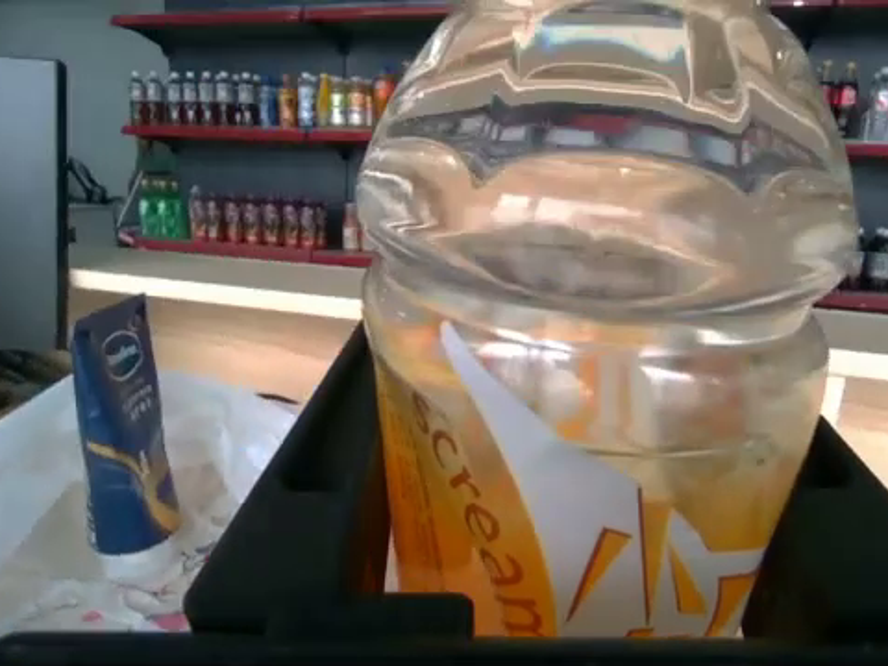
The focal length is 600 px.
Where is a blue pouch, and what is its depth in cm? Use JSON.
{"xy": [132, 509], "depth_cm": 40.0}
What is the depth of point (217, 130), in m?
1.826
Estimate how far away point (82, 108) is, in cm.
244.2
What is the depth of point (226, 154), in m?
2.019
